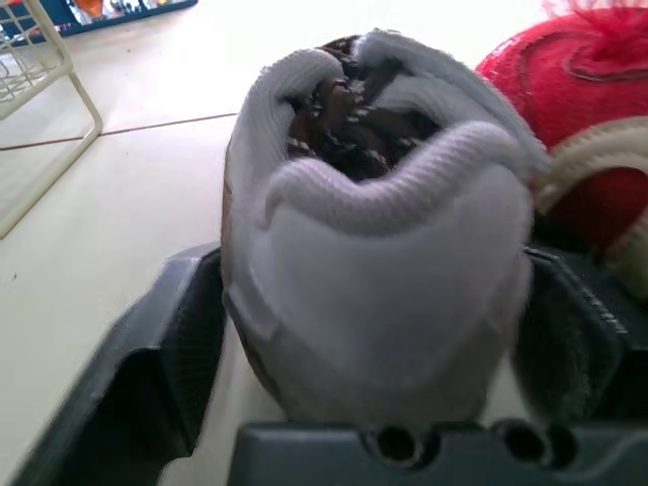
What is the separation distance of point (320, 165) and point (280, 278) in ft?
0.064

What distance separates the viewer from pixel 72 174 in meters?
0.201

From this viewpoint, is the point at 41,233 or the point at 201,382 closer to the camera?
the point at 201,382

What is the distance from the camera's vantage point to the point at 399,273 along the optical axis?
0.057m

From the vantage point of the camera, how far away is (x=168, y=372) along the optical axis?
2.40 inches

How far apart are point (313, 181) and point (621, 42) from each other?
0.078 m

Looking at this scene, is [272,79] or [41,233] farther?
[41,233]

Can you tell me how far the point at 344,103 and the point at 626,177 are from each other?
55 millimetres

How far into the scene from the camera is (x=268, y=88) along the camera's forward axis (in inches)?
2.89

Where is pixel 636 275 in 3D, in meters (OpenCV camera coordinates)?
(0.058, 0.007, 0.072)

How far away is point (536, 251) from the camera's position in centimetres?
7.6

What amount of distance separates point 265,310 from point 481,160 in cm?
4.2

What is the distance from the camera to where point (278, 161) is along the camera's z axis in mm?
69

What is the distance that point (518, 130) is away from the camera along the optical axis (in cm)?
6.8

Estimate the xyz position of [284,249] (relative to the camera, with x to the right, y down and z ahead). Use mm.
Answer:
(-6, 1, 63)

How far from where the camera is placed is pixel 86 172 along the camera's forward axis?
199mm

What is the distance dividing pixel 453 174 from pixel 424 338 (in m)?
0.025

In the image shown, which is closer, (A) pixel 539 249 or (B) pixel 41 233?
(A) pixel 539 249

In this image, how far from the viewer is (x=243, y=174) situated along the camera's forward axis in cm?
7.0

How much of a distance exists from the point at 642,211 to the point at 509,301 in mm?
33

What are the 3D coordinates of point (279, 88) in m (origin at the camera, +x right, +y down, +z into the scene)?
(-0.008, -0.028, 0.074)
